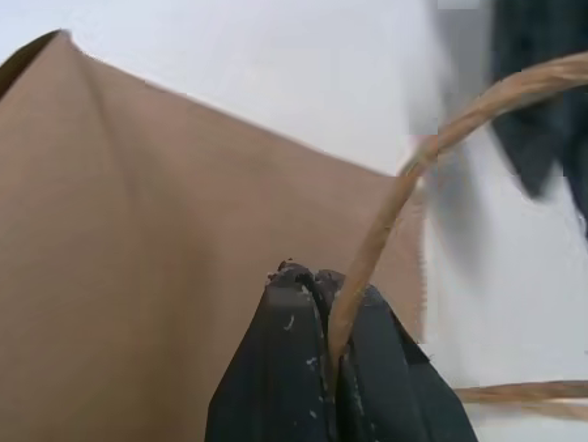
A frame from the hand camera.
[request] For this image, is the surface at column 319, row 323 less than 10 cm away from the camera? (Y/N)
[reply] Y
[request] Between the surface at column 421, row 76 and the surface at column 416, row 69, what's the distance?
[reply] 0.7 cm
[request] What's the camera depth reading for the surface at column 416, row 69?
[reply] 28.0 cm
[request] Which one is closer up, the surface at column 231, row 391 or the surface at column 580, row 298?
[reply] the surface at column 231, row 391
